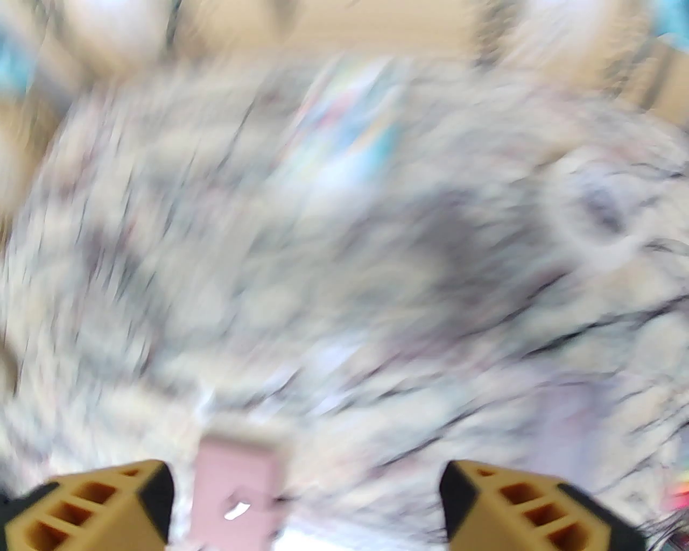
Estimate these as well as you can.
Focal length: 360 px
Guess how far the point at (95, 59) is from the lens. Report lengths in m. roughly 0.48 m
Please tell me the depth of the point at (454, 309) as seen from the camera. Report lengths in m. roughly 0.28 m
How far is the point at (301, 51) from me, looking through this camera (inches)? roughly 17 in
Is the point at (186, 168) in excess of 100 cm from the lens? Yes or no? no
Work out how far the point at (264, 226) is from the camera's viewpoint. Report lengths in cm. roughly 34 cm
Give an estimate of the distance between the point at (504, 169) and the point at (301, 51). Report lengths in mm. roughly 315 mm
